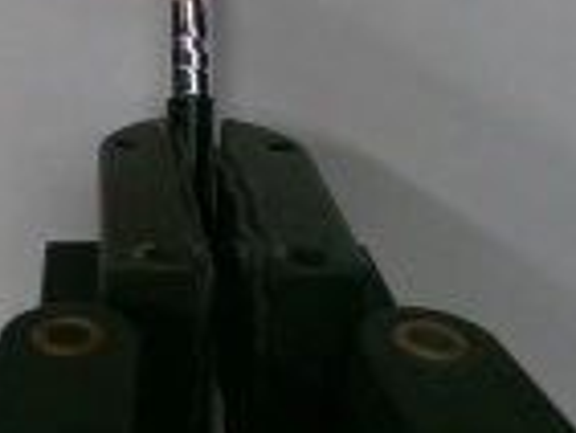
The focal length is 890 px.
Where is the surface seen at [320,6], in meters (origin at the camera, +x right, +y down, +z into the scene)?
(0.004, -0.028, 0.118)

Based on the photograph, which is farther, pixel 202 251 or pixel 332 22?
pixel 332 22

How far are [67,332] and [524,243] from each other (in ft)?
0.216

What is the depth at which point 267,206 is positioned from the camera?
3.19 inches

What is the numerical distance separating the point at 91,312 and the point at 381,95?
59 millimetres

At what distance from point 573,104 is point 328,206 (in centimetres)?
5.1

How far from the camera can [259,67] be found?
116 millimetres

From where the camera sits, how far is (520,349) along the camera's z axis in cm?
11.4

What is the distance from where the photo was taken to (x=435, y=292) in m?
0.114

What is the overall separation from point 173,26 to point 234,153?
33 mm

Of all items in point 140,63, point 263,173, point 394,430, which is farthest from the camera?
point 140,63

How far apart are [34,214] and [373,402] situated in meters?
0.057

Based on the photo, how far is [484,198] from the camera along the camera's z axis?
11.6 centimetres

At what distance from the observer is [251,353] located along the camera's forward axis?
0.077 meters

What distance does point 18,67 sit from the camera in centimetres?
11.2

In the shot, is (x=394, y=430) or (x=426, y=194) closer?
(x=394, y=430)

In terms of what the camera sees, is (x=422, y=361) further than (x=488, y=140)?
No

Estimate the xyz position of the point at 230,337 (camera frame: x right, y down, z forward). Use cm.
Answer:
(-0.5, 1.1, 8.2)

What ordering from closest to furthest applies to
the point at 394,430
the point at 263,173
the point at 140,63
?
the point at 394,430, the point at 263,173, the point at 140,63

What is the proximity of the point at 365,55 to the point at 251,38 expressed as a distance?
0.015 metres

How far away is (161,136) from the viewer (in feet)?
0.318

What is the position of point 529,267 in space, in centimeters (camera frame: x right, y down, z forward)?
(2.8, 0.6, 11.6)

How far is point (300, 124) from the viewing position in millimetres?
115
